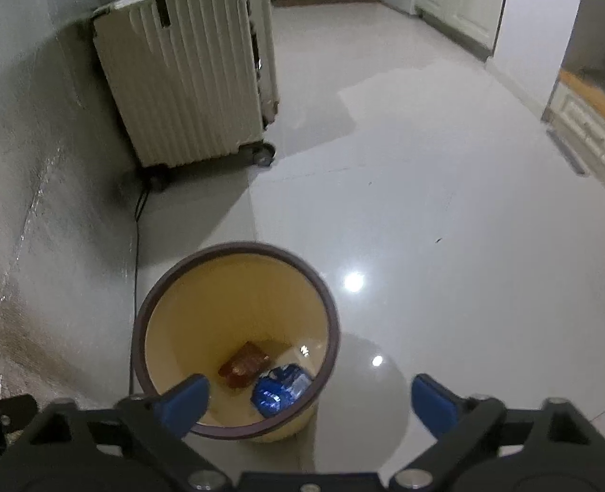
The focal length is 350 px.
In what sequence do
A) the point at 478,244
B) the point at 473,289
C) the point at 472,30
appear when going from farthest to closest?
the point at 472,30 → the point at 478,244 → the point at 473,289

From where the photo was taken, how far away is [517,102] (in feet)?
4.06

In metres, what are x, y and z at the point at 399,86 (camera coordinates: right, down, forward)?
(0.375, -0.645, 1.268)

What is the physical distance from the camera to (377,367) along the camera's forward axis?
61.0 centimetres

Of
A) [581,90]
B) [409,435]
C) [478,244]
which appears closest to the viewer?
[409,435]

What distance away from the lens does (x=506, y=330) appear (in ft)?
2.08

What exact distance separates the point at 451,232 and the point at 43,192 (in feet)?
2.74

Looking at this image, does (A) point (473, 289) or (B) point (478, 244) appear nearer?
(A) point (473, 289)

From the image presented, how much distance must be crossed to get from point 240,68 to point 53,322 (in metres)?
0.65

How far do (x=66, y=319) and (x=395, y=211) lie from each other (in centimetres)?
73.5

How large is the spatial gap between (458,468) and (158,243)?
85.6cm

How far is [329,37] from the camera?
66.32 inches

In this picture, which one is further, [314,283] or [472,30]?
[472,30]

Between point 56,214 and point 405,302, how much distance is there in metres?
0.66

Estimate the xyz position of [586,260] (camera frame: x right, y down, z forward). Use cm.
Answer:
(76.4, 1.0, 72.7)

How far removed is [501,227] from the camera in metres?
0.80

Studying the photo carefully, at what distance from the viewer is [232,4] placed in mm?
611

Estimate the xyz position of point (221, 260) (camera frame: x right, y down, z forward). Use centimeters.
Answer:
(-11.0, 1.9, 47.1)

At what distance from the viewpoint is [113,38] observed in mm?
591

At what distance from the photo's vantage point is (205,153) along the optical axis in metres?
0.91

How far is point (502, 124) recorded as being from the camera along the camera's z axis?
3.631 ft

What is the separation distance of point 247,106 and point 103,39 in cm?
40.0
